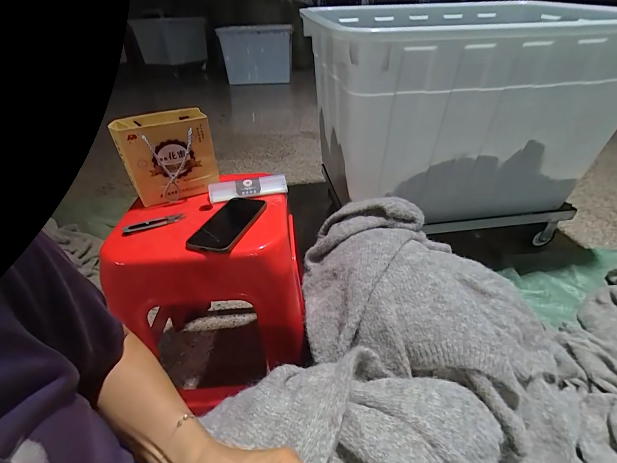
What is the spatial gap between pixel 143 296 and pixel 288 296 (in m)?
0.234

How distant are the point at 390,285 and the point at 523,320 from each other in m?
0.303

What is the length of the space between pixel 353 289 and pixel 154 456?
34.6cm

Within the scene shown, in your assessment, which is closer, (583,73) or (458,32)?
(458,32)

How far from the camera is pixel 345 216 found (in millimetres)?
694

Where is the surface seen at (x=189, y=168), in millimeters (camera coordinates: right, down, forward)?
(-222, -117, 599)

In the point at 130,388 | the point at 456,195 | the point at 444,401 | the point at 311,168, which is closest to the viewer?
the point at 130,388

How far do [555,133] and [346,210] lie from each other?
66.9 cm

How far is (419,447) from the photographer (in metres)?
0.360

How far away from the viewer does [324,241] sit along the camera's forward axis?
677 millimetres

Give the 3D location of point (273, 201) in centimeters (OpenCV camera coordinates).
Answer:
(-6.9, -5.9, 62.3)

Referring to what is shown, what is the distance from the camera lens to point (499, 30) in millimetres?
663

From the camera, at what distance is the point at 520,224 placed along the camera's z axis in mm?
1086

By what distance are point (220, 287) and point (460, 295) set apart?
1.267 feet

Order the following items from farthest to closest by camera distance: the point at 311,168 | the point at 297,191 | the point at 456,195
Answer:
the point at 311,168
the point at 297,191
the point at 456,195

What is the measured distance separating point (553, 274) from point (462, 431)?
36.64 inches

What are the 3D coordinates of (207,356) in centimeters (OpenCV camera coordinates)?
(-28.2, 34.8, 89.1)

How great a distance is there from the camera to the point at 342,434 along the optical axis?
36.0 centimetres

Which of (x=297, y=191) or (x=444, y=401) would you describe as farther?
(x=297, y=191)

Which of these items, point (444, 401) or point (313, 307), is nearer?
point (444, 401)

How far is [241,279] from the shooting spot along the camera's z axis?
0.511 m

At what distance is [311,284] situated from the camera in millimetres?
641

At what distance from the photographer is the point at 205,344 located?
91.6cm
